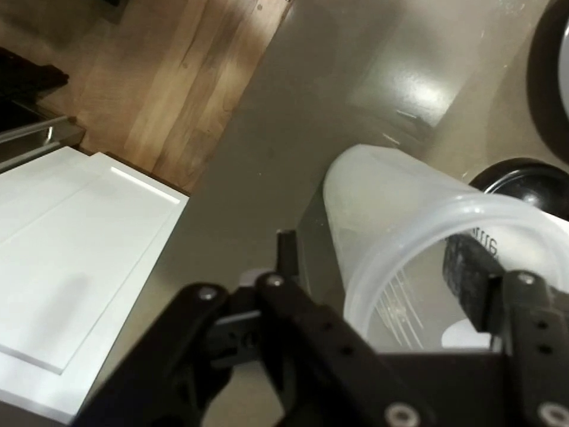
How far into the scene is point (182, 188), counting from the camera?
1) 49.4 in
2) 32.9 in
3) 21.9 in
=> 1
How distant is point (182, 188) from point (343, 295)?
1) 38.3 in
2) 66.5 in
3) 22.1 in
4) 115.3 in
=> 1
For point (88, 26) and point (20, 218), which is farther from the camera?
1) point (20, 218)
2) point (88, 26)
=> 2
